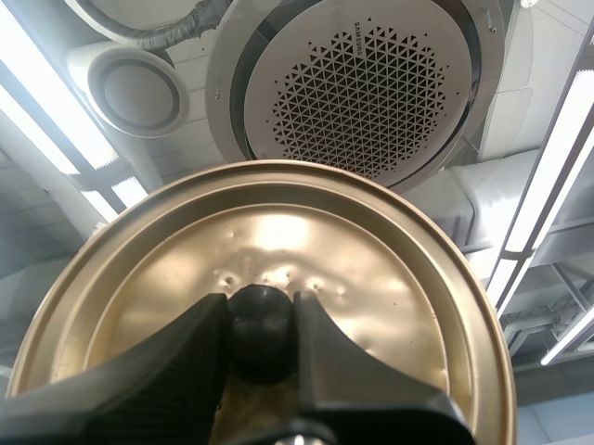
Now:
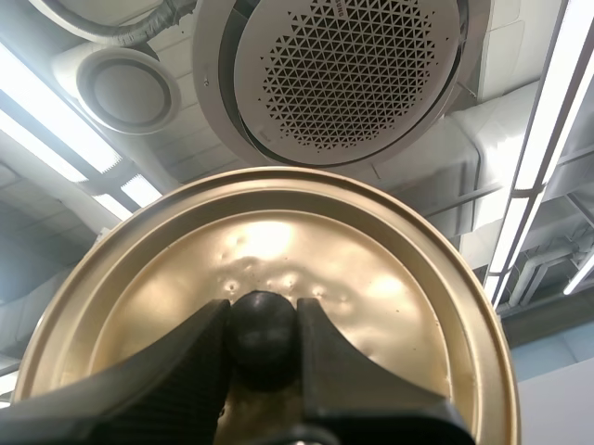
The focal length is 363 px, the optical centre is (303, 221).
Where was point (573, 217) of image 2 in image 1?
[556, 287]
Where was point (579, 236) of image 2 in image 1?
[561, 307]
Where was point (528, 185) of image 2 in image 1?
[518, 248]
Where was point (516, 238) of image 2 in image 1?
[502, 297]
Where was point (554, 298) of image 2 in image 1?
[530, 367]
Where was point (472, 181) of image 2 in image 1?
[464, 236]
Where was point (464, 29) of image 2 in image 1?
[475, 87]
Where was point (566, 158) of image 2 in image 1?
[557, 227]
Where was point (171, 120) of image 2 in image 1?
[175, 128]
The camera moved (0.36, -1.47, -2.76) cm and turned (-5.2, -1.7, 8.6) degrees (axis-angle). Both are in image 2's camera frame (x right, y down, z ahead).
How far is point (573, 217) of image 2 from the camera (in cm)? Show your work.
Match in image 1: (556, 287)
Lens distortion: small
With the camera's turn undone = (556, 287) rotated by (5.2, 1.7, -8.6) degrees = (575, 215)
Disparity in x = 575 - 573 = 2 px, too small to triangulate
Estimated depth: about 375.8 cm
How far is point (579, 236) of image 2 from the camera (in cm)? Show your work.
Match in image 1: (561, 307)
Lens distortion: small
With the camera's turn undone = (561, 307) rotated by (5.2, 1.7, -8.6) degrees = (582, 234)
Disparity in x = 582 - 579 = 3 px, too small to triangulate
Estimated depth: about 399.9 cm
